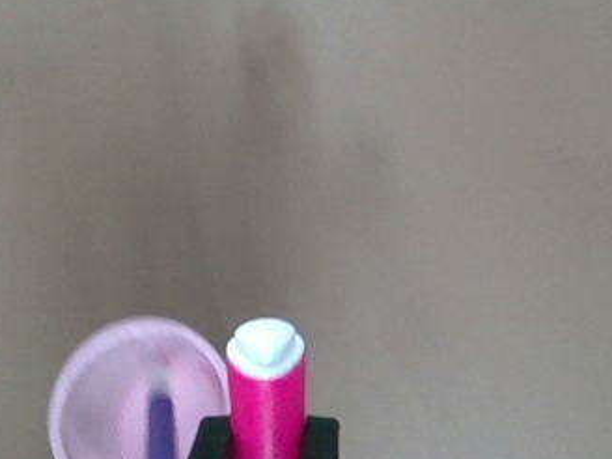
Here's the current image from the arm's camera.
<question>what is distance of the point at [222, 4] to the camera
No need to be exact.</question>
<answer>55 cm.</answer>
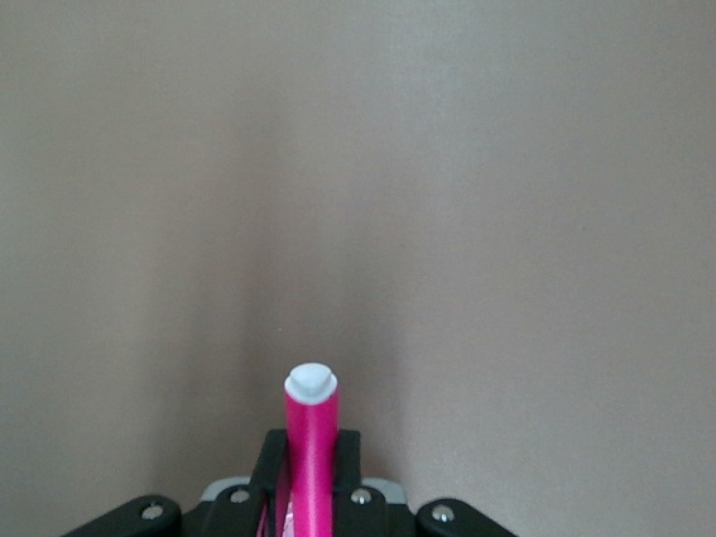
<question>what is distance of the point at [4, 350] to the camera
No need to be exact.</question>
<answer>30 cm.</answer>
